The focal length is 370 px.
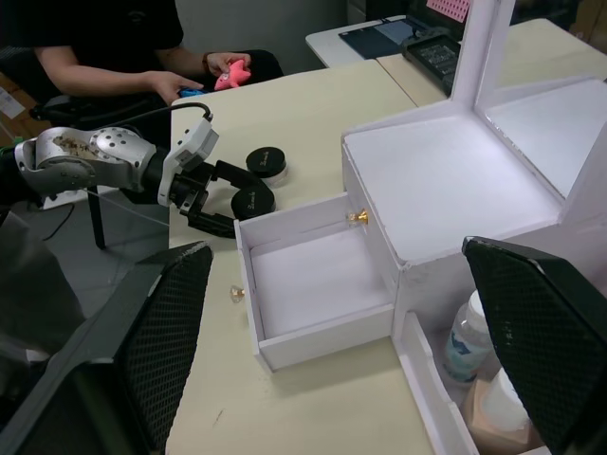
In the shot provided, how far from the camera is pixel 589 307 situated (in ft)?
0.21

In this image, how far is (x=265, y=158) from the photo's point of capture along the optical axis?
19.44 inches

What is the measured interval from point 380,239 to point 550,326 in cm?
21.3

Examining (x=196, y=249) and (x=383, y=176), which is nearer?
(x=196, y=249)

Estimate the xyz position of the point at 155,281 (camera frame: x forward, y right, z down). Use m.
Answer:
(0.069, -0.028, 0.011)

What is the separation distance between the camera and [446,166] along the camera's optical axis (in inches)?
12.12

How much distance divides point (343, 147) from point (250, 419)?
25.2 cm

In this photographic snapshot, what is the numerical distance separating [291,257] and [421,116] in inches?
7.64

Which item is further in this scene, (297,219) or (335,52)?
(335,52)

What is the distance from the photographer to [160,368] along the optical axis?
0.07m

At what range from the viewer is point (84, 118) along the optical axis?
1007 millimetres

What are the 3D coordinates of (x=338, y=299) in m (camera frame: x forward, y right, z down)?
(0.364, 0.034, 0.073)

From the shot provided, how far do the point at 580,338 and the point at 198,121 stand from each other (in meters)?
0.37

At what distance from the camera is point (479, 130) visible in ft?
1.09

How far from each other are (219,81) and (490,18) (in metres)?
0.65

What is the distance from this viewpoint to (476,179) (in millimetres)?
292

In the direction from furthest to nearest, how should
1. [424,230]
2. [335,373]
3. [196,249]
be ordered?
[335,373] → [424,230] → [196,249]

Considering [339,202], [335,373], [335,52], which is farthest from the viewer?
[335,52]

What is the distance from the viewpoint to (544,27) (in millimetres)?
679

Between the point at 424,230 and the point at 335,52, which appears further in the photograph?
the point at 335,52

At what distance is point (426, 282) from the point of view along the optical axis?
26.3cm

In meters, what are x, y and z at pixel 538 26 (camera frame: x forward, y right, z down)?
(0.684, 0.439, -0.370)

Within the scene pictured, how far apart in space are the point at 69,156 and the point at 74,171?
0.02 metres
